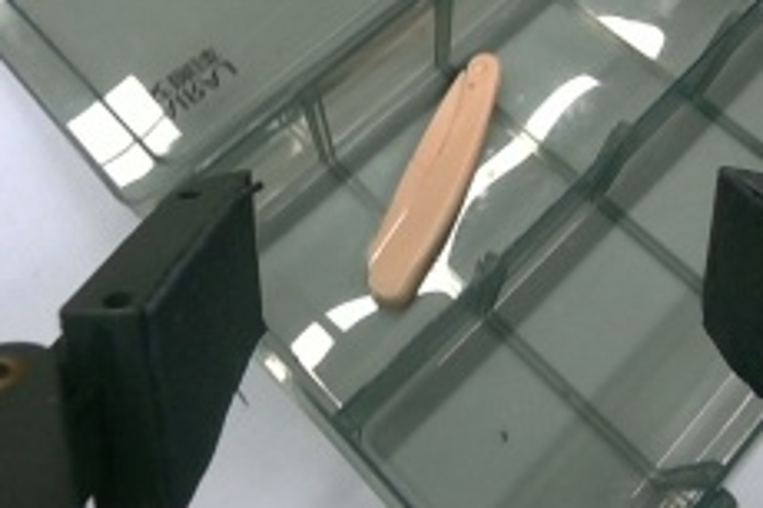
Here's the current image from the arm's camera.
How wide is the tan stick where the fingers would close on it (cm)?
My estimate is 1.8 cm.
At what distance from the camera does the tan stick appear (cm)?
20.4 cm from the camera.
